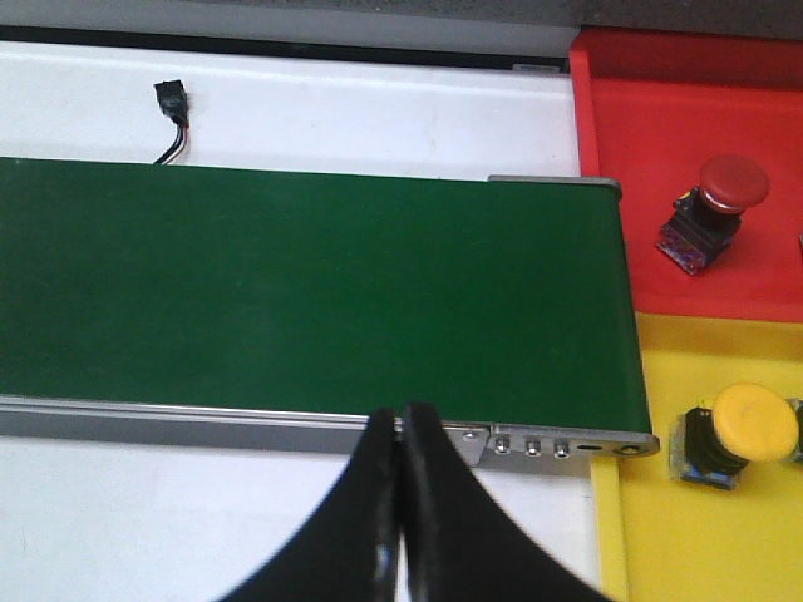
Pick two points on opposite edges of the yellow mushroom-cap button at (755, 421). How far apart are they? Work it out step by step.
Physical size ≈ 3.6 cm
Endpoints: (755, 384), (755, 460)
Size in the image = 460 − 384 = 76 px
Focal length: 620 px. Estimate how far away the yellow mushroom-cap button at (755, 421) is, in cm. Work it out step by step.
Depth = focal length × physical size / size in the image = 620 × 3.6 / 76 = 29.4 cm
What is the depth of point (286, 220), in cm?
35.4
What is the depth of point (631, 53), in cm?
47.7
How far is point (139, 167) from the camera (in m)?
0.371
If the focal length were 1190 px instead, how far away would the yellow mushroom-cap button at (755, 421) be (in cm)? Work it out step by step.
Depth = focal length × physical size / size in the image = 1190 × 3.6 / 76 = 56.4 cm
